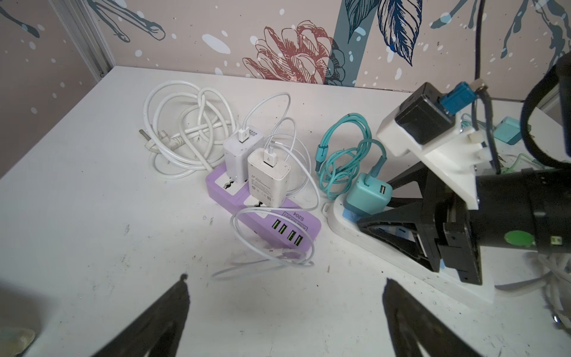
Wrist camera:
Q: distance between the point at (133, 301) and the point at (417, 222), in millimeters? 279
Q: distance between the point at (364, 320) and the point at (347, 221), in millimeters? 99
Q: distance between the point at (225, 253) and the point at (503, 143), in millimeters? 607
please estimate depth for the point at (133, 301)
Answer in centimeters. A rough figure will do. 20
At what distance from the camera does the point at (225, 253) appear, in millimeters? 241
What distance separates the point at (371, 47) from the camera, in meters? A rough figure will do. 0.50
